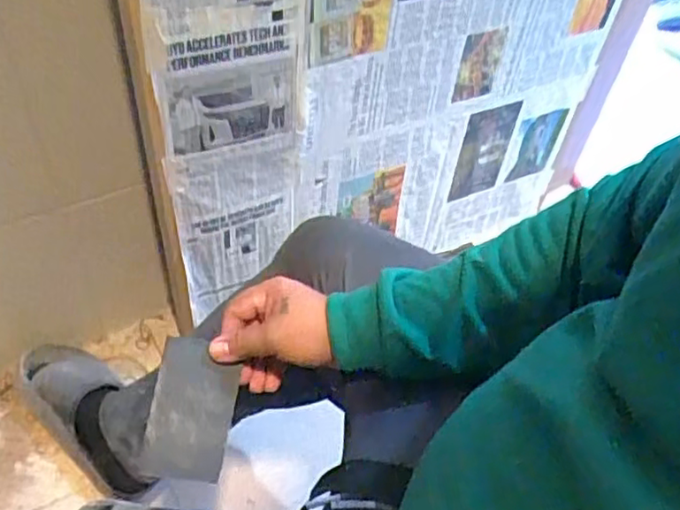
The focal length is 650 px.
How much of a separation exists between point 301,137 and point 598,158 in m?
1.20

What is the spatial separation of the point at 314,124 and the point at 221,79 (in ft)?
0.46

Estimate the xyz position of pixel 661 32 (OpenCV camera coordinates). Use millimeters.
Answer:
(831, -575, 1667)

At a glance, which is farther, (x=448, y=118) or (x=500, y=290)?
(x=448, y=118)

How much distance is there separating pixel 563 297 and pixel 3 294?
767 mm

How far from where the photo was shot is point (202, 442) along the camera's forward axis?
21.95 inches

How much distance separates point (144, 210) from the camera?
0.93 m

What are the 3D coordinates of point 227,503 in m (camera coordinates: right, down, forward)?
(-0.152, 0.337, 0.895)

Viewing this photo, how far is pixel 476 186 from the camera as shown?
1.03 meters

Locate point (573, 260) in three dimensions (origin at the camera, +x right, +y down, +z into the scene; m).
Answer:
(0.164, 0.004, 0.456)

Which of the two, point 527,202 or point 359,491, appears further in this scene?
point 527,202

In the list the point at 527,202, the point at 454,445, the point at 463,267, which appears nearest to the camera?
the point at 454,445

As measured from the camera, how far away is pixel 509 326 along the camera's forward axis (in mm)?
469

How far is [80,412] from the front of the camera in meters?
0.92

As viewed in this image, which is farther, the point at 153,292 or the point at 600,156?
the point at 600,156

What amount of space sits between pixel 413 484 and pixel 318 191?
0.52 metres

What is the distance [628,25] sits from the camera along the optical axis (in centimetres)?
97.9

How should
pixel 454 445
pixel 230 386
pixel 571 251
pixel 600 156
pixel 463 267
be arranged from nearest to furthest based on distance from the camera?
1. pixel 454 445
2. pixel 571 251
3. pixel 463 267
4. pixel 230 386
5. pixel 600 156

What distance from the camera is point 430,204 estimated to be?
1002 mm

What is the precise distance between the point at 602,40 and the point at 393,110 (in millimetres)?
364

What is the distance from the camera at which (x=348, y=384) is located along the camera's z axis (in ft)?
1.82

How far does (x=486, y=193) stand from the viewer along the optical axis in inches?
41.80

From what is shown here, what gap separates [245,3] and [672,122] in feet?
4.97
